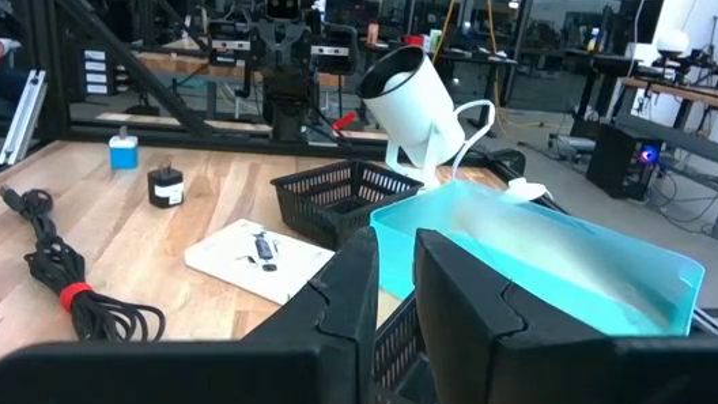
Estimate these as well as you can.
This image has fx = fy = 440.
the teal bin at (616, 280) horizontal side vs hand: right
required vertical TCP shift to the teal bin, wrist frame: down: 20 centimeters
remaining fingertip advance to the teal bin: 29 centimeters
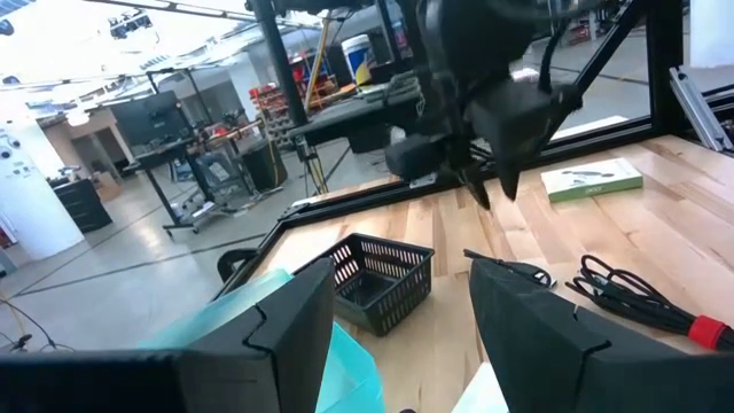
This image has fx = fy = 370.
the teal bin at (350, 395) horizontal side vs hand: left
required vertical TCP shift to the teal bin, wrist frame: down: 18 centimeters
remaining fingertip advance to the teal bin: 13 centimeters
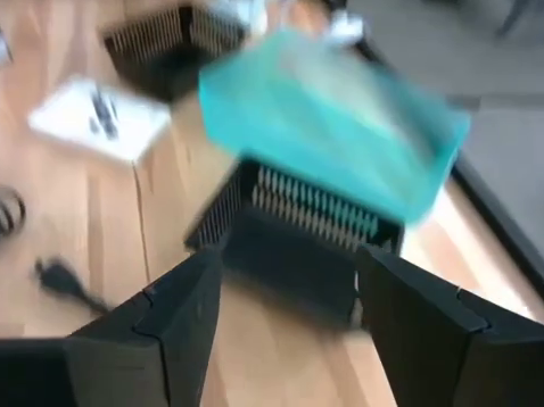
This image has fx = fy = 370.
the teal bin at (306, 109) horizontal side vs hand: right
remaining fingertip advance to the teal bin at (306, 109): 40 centimeters
